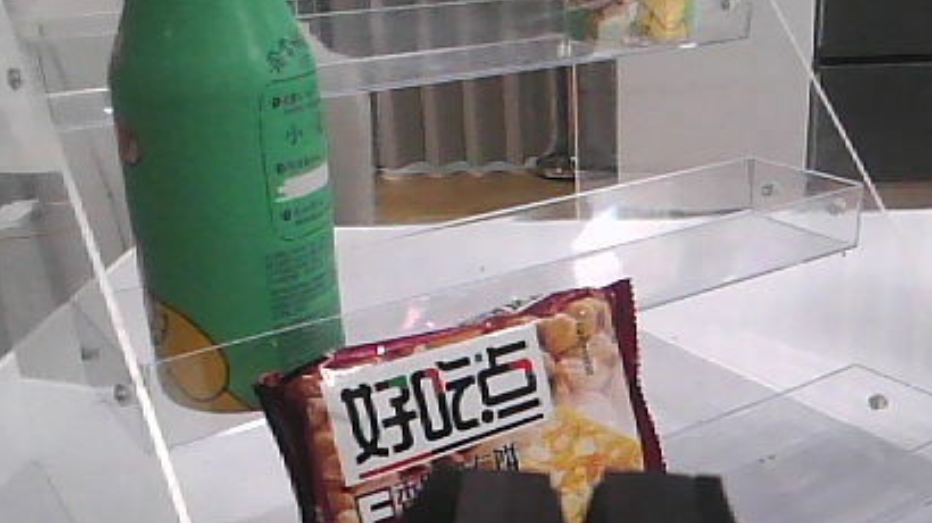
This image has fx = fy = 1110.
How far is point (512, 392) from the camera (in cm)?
38.1
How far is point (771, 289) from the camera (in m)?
0.773
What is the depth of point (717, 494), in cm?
10.8
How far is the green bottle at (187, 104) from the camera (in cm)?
34.5
